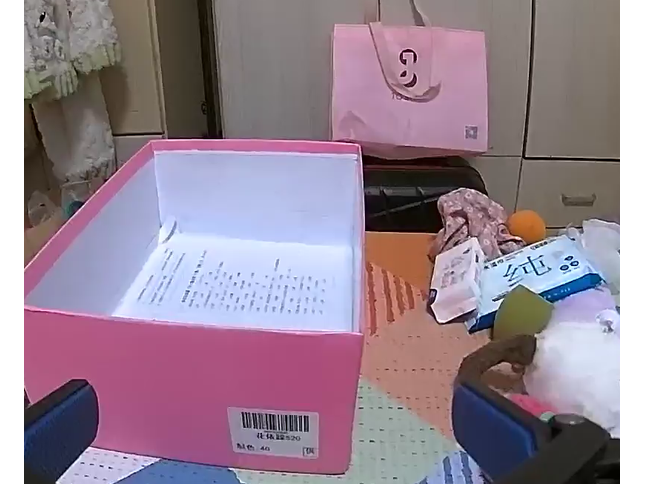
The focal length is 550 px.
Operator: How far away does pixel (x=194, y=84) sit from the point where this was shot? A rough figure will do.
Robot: 56 inches
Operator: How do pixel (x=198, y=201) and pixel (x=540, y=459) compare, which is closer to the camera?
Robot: Pixel (x=540, y=459)
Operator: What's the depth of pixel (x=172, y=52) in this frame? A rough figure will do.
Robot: 51 inches
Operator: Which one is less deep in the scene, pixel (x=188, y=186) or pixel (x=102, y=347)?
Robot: Pixel (x=102, y=347)
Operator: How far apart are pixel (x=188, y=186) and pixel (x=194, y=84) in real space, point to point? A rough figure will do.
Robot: 39 inches
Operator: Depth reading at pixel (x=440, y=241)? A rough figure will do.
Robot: 20 inches
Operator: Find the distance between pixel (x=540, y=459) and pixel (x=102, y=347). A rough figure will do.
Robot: 10 inches
